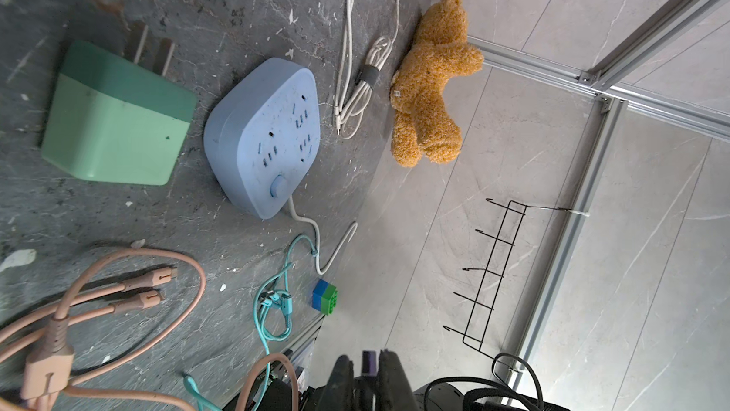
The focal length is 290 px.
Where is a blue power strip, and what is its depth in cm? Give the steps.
Location: (265, 133)
Endpoints: (227, 196), (304, 66)
Apparent size = sqrt((304 - 227)**2 + (196 - 66)**2) = 151 px
True size ~ 10.3 cm
Distance from the camera = focal length * true size / apparent size = 290 * 10.3 / 151 = 19.8 cm
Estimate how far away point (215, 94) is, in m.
0.18
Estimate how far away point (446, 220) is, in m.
0.74
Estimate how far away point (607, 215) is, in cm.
66.8
